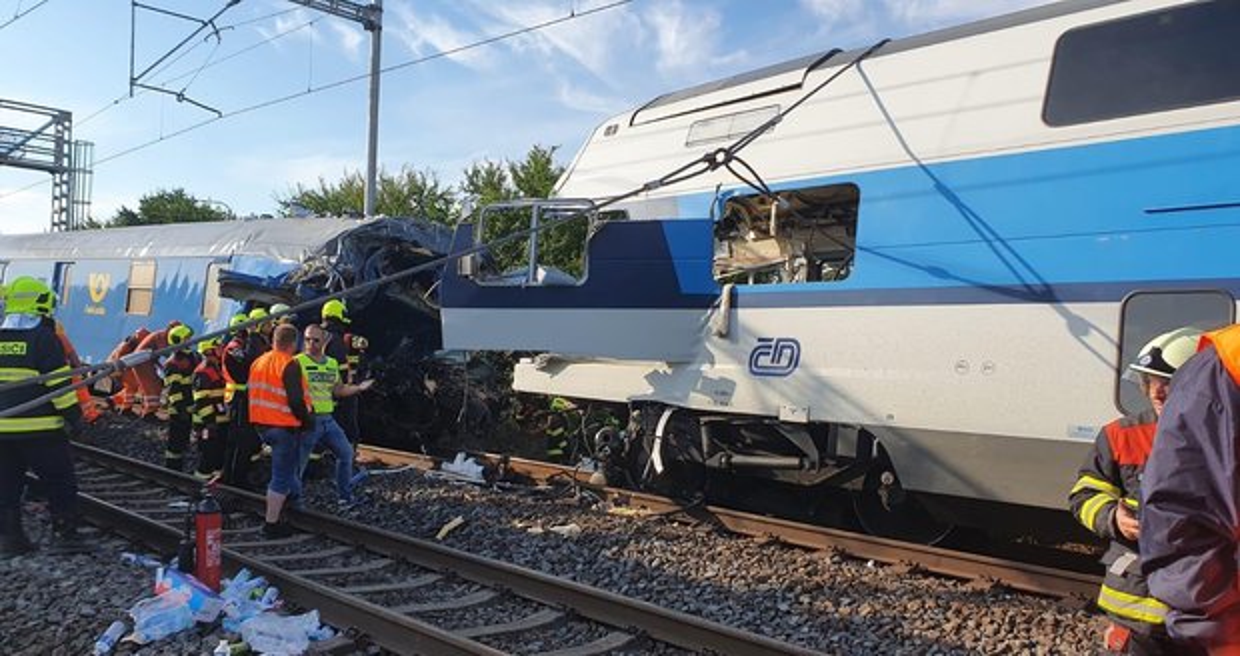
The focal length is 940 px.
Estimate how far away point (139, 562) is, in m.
6.422
